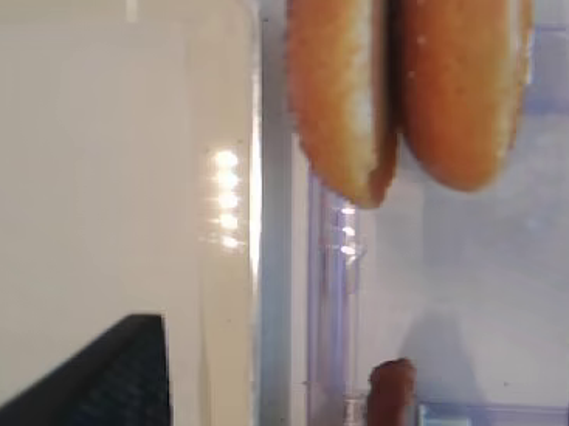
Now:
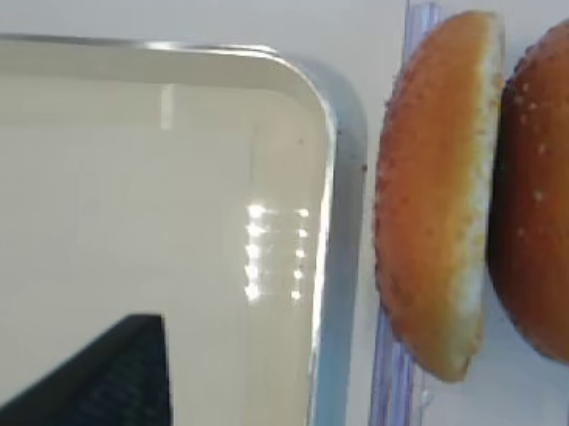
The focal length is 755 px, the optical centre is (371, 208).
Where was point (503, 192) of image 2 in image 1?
[396, 43]
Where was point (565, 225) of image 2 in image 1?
[441, 61]
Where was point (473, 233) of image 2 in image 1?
[358, 62]
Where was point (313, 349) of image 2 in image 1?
[258, 212]
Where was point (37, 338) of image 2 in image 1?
[12, 220]
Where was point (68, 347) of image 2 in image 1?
[40, 227]
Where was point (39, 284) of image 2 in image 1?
[8, 172]
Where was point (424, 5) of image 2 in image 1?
out of view
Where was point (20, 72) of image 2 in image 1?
out of view
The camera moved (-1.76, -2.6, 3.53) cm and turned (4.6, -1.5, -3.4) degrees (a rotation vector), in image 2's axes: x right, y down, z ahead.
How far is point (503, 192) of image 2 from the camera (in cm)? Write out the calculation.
Match in image 1: (396, 43)
Lens distortion: small
Corrected for the turn = (396, 43) rotated by (-4.6, 1.5, 3.4) degrees = (423, 108)
Shift in y = 108 − 192 = -84 px
Pixels from centre = 108 − 208 = -100 px
Depth = (focal length × move down − pixels from centre × move ahead) / shift = (755 × (-2.6) − (-100) × 3.53) / (-84) = (-1963 − (-353)) / (-84) = -1610 / (-84) = 19.2 cm
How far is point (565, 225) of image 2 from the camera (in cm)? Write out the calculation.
Match in image 1: (441, 61)
Lens distortion: small
Corrected for the turn = (441, 61) rotated by (-4.6, 1.5, 3.4) degrees = (467, 128)
Shift in x = 467 − 565 = -98 px
Pixels from centre = 467 − 371 = 96 px
Depth = (focal length × move right − pixels from centre × move ahead) / shift = (755 × (-1.76) − 96 × 3.53) / (-98) = (-1328.8 − 338.88) / (-98) = -1667.68 / (-98) = 17.0 cm
